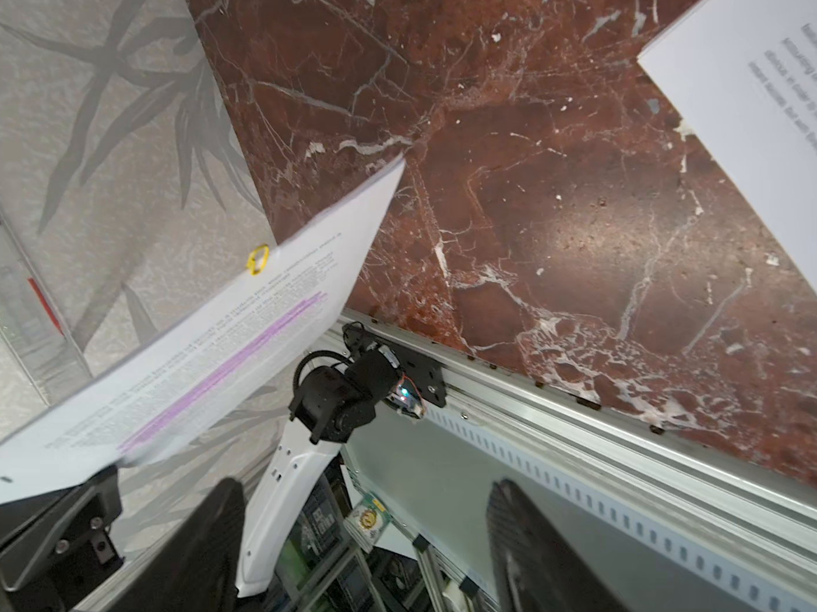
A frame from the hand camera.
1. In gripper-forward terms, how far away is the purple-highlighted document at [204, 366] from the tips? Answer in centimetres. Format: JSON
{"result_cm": 7.7}
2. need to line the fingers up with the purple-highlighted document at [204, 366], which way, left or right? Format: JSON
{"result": "left"}
